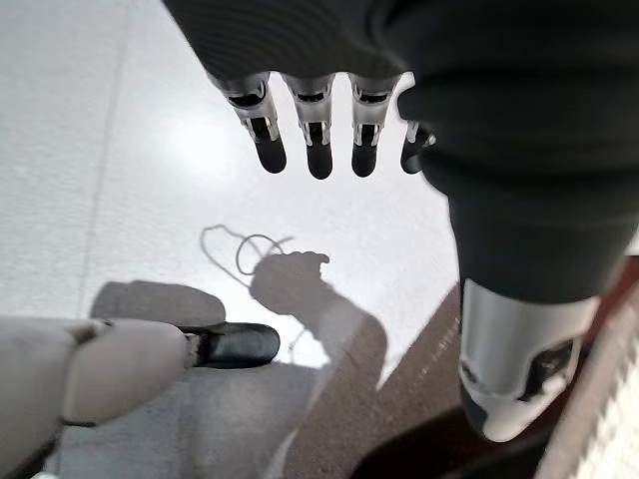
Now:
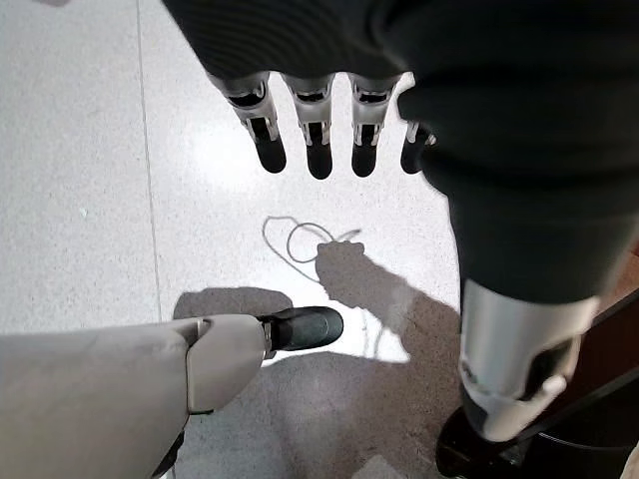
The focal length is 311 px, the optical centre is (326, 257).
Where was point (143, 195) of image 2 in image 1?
[93, 167]
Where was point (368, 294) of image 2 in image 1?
[311, 319]
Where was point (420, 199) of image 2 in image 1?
[379, 236]
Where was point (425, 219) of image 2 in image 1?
[380, 256]
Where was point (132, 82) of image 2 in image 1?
[112, 49]
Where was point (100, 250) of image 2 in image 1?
[28, 216]
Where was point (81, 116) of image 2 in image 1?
[46, 70]
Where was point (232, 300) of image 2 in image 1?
[165, 299]
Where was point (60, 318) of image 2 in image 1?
out of view
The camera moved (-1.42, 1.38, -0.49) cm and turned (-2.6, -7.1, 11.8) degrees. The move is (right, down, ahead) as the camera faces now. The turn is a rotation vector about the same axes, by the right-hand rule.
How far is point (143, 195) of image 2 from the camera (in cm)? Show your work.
Match in image 1: (93, 167)
Lens distortion: small
Without the rotation = (93, 167) rotated by (2.6, 7.1, -11.8) degrees = (133, 202)
Parallax in x = 133 - 143 = -10 px
Pixels from centre = 133 - 326 = -193 px
Depth = (focal length * move right - pixels from centre * move ahead) / parallax = (311 * (-1.42) - (-193) * (-0.49)) / (-10) = (-441.62 - 94.57) / (-10) = -536.19 / (-10) = 53.6 cm
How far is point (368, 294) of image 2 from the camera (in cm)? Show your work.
Match in image 1: (311, 319)
Lens distortion: small
Without the rotation = (311, 319) rotated by (2.6, 7.1, -11.8) degrees = (361, 303)
Parallax in y = 303 - 294 = 9 px, too small to triangulate
Depth ≈ 54.3 cm
